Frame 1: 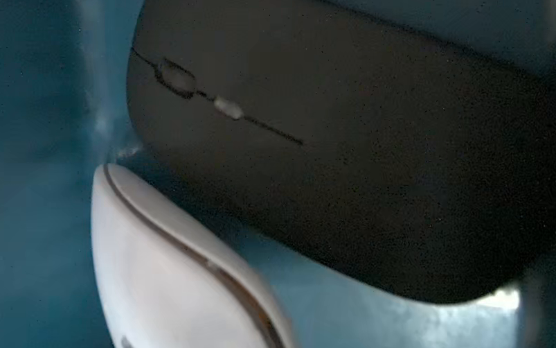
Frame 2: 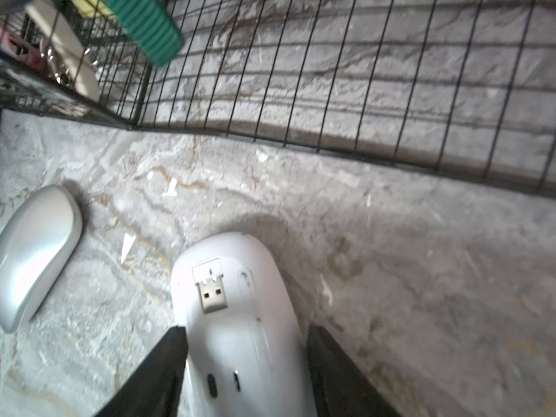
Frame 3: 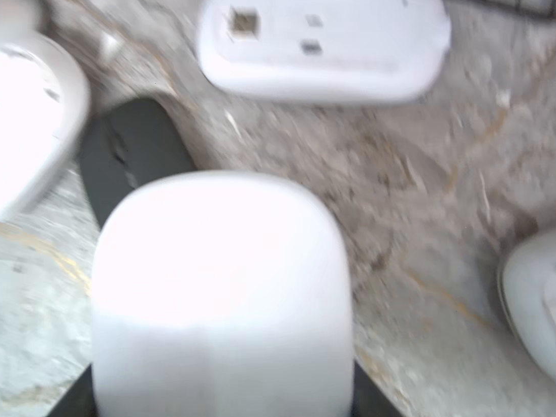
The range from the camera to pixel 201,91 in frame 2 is 5.5 in.
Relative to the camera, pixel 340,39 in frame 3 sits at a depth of 6.0 in.
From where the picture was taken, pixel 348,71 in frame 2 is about 4.6 in away.
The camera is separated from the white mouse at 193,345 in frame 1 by 4.2 in.
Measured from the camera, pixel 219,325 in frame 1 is 4.0 in away.
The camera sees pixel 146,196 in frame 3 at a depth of 2.8 in.
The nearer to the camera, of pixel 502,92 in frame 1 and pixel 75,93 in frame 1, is pixel 502,92 in frame 1.
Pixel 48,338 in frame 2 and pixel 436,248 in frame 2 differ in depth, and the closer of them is pixel 436,248 in frame 2.
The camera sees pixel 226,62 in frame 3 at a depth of 6.2 in.
